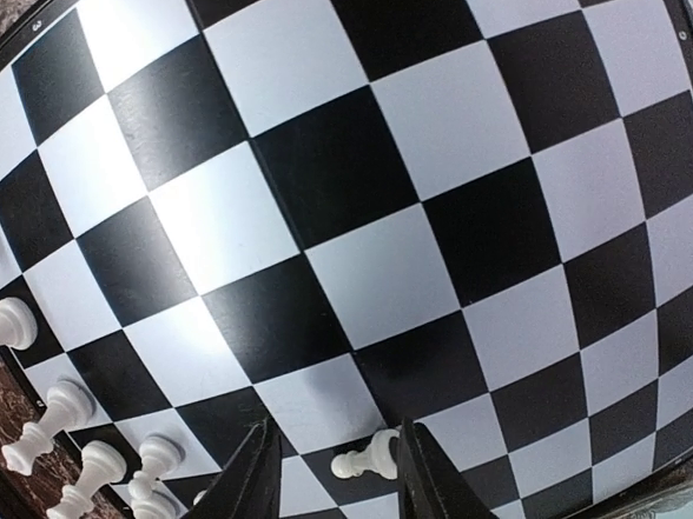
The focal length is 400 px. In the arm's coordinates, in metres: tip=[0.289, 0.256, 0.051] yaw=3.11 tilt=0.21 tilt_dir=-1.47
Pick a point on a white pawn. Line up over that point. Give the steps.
White pawn: at (365, 459)
Going straight down, the gripper lands at: (341, 396)
Error right in the image ~ 0.008 m
Error up in the image ~ -0.025 m
Image right, in the arm's axes = (cos(yaw), sin(yaw)) = (cos(3.11), sin(3.11)) = (-1.000, 0.032)
Image up, in the arm's axes = (-sin(yaw), cos(yaw)) = (-0.032, -1.000)
Move = error right * image right + error up * image up = 0.008 * (-1.000, 0.032) + (-0.025) * (-0.032, -1.000) = (-0.007, 0.025) m
Goal = tip + move = (0.289, 0.256) + (-0.007, 0.025) = (0.282, 0.281) m
Length of the move = sqrt((-0.007)**2 + 0.025**2) = 0.026 m
Lined up before the move (within 0.02 m)? 0.026 >= 0.02, so no
